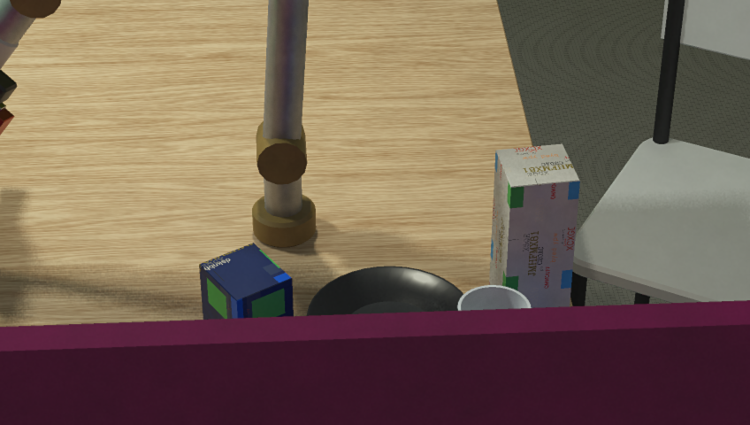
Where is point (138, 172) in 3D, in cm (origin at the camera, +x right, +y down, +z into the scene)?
(-29.3, -5.0, 204.8)

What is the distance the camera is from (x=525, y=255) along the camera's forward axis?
68.26 inches

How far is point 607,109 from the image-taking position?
3870 millimetres

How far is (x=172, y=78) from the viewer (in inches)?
87.99

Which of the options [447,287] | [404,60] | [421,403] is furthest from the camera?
[404,60]

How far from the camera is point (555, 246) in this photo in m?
1.734

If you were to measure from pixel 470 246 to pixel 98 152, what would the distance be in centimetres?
50.0

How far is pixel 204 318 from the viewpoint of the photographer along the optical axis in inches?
68.45

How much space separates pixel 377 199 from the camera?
199.9 cm

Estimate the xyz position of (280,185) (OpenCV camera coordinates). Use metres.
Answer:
(-0.107, -0.031, 1.883)

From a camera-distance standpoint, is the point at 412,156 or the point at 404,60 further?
the point at 404,60

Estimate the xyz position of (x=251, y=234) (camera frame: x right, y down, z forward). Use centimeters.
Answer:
(-14.5, 2.5, 194.1)

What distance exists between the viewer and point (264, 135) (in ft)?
6.096

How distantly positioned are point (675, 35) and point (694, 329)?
1.973 meters

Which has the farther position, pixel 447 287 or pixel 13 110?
pixel 13 110

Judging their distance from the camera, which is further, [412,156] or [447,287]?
[412,156]

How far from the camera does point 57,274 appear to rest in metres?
1.876

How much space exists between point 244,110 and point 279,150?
33.6 centimetres

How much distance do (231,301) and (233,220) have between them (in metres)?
0.311

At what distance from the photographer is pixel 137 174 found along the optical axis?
2.043m

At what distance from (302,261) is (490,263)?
224 millimetres

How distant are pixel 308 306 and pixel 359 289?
60 millimetres

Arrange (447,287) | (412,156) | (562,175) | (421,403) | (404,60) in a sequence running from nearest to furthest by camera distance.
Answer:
(421,403) → (562,175) → (447,287) → (412,156) → (404,60)
